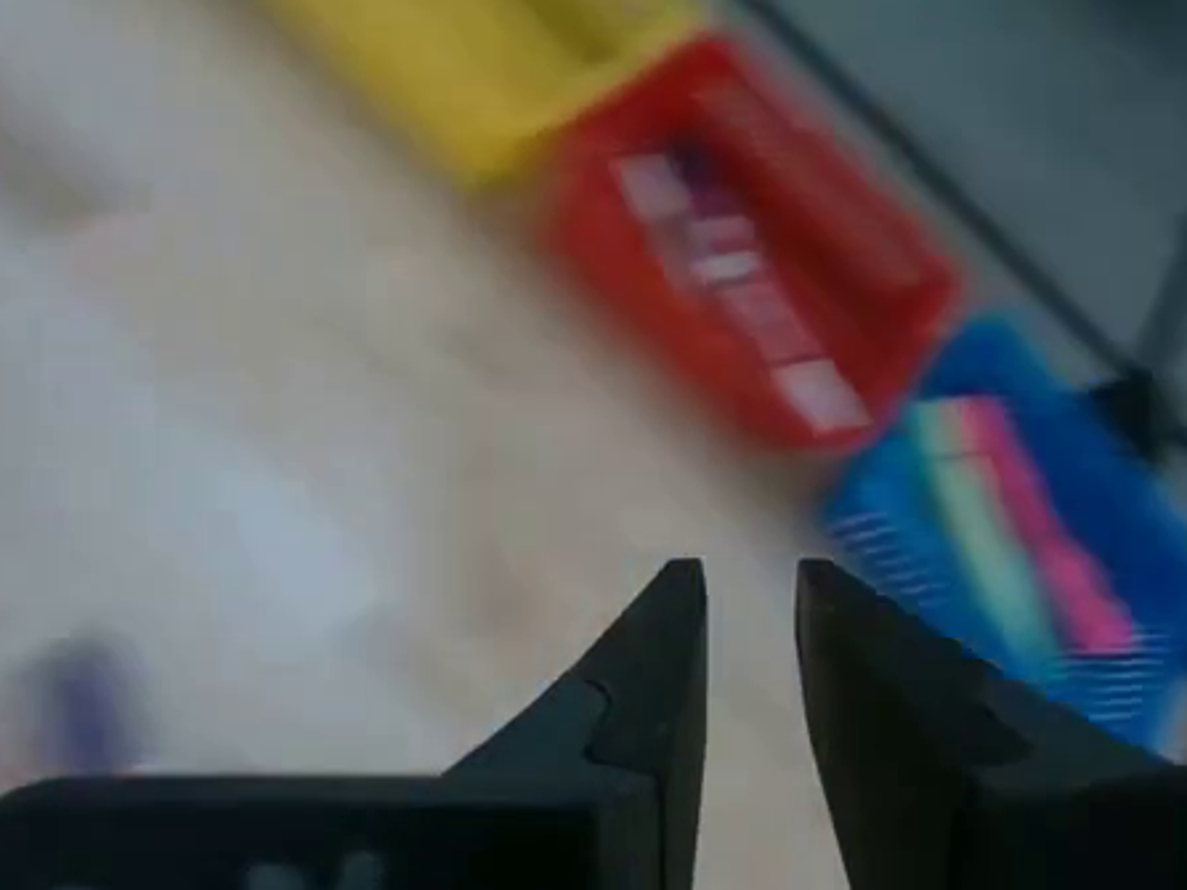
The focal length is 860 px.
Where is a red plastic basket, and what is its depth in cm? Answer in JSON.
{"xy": [856, 267], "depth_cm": 38.3}
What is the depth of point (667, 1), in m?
0.348
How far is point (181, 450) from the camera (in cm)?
25.8
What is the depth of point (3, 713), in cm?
21.8
